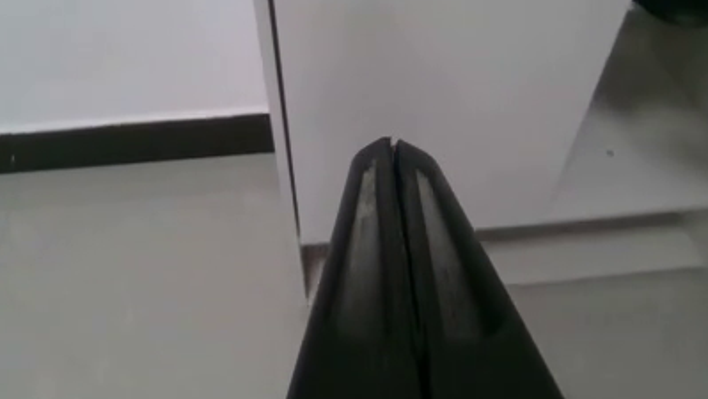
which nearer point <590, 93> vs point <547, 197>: Point <590, 93>.
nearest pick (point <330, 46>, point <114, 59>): Point <330, 46>.
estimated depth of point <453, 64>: 35.1 centimeters.
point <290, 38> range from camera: 32.2 centimeters.
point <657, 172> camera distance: 51.8 centimeters.
